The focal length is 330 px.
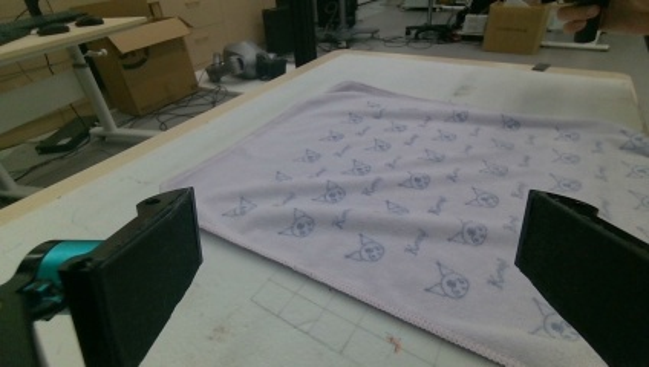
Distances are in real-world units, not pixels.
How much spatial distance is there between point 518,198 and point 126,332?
1.010 feet

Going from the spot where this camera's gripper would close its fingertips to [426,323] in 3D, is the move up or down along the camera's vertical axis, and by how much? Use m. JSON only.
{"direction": "down", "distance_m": 0.077}

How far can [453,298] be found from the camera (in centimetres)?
21.3

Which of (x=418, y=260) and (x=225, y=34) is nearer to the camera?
(x=418, y=260)

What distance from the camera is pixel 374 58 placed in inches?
27.04

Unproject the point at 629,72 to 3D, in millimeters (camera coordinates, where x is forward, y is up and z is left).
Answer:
(2317, 777, -2139)

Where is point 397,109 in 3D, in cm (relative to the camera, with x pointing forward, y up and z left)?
(45.0, 10.0, -9.8)

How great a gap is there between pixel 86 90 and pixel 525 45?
3199 mm

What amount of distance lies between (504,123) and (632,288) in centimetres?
38.6

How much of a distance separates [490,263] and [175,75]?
8.179 feet

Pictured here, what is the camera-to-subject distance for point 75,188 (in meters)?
0.356

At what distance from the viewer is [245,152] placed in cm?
38.9

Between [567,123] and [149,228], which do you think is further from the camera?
[567,123]

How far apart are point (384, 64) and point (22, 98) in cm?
169.6

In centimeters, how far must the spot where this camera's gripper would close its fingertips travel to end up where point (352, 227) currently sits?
16.0

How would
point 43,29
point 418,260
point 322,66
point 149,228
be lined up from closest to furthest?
point 149,228 → point 418,260 → point 322,66 → point 43,29

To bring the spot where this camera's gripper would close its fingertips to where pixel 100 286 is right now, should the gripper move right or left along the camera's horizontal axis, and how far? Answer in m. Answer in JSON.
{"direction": "left", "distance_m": 0.046}

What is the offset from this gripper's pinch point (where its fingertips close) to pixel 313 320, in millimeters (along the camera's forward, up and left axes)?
(95, -79, 17)

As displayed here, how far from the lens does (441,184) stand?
31.2cm

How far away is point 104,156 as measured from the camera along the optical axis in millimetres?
1752

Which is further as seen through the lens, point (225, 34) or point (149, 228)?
point (225, 34)

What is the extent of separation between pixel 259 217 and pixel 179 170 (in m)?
0.145

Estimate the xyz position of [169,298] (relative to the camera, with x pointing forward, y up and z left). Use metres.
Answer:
(0.074, -0.026, 0.035)

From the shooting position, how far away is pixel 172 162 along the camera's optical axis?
0.387m

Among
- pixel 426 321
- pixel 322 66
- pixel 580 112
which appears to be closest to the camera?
pixel 426 321

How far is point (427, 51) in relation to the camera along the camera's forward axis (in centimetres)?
308.5

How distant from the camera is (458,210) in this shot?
28.1cm
